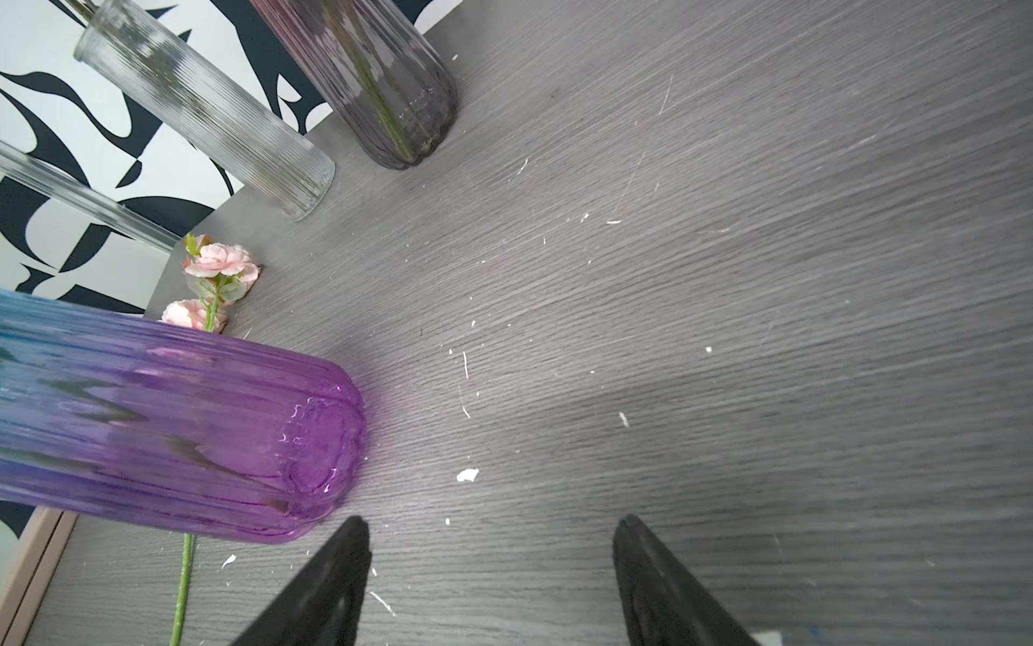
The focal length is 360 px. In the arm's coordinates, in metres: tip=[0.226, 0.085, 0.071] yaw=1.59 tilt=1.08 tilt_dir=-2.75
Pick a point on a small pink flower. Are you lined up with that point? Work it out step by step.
Small pink flower: at (221, 261)
Where the gripper would land if lowered vertically: (586, 532)
Offset right in the picture ~ -0.367 m
Offset up in the picture ~ 0.247 m
Picture right, in the arm's axes = (cos(yaw), sin(yaw)) = (cos(1.59), sin(1.59)) = (-0.019, 1.000)
Picture up, in the arm's axes = (-sin(yaw), cos(yaw)) = (-1.000, -0.019)
Move = offset right * picture right + offset up * picture up = -0.367 * (-0.019, 1.000) + 0.247 * (-1.000, -0.019) = (-0.240, -0.372) m
Target = tip + move = (0.226, 0.085) + (-0.240, -0.372) = (-0.014, -0.287) m
Length of the move = sqrt((-0.240)**2 + (-0.372)**2) = 0.443 m
Lined up (within 0.02 m)? 0.443 >= 0.02, so no
